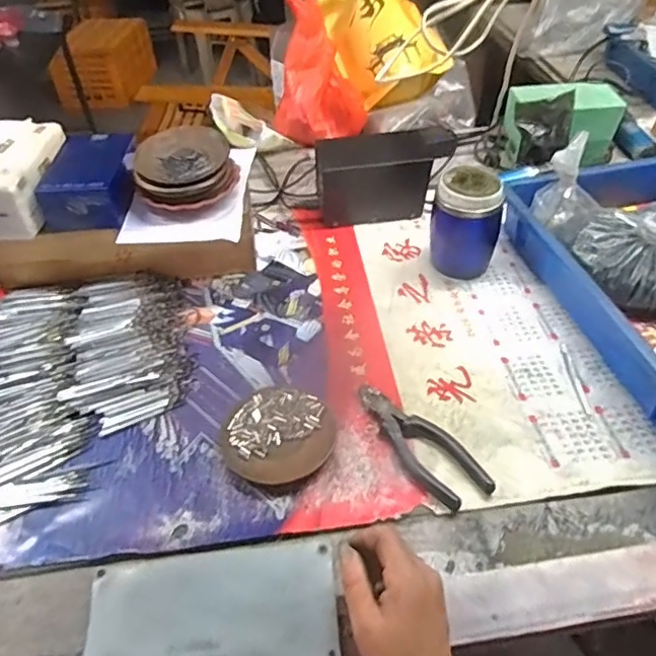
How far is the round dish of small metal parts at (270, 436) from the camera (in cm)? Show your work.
Opposite edges: (219, 436), (336, 436)
Physical span parallel to the image plane ≈ 12.1 cm
Apparent span = 336 - 219 = 117 px
Focal length ≈ 570 px
Distance = focal length × physical span / apparent span = 570 × 12.1 / 117 = 58.9 cm
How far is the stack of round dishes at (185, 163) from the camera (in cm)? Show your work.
Opposite edges: (132, 168), (237, 168)
Physical span parallel to the image plane ≈ 13.7 cm
Apparent span = 237 - 132 = 105 px
Distance = focal length × physical span / apparent span = 570 × 13.7 / 105 = 74.4 cm
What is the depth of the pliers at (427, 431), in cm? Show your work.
Opposite edges: (360, 388), (493, 492)
Physical span parallel to the image plane ≈ 17.1 cm
Apparent span = √((493 - 360)² + (492 - 388)²) = 169 px
Distance = focal length × physical span / apparent span = 570 × 17.1 / 169 = 57.7 cm
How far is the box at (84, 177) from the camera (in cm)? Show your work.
Opposite edges: (84, 134), (84, 230)
Physical span parallel to the image plane ≈ 12.6 cm
Apparent span = 230 - 134 = 96 px
Distance = focal length × physical span / apparent span = 570 × 12.6 / 96 = 74.8 cm
